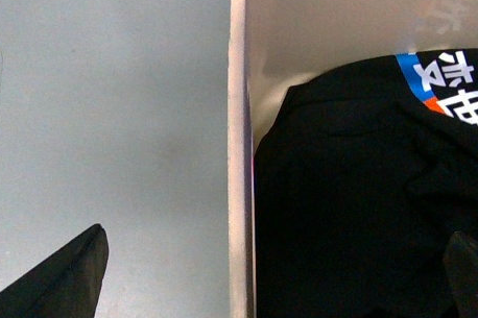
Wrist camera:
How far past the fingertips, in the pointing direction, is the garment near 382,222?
Only counting the approach direction, the garment near 382,222 is forward of the fingertip plane by 125 millimetres.
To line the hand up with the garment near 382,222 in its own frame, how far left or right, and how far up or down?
To center the garment near 382,222 on the tool axis, the gripper moves 80 millimetres right and 92 millimetres down.
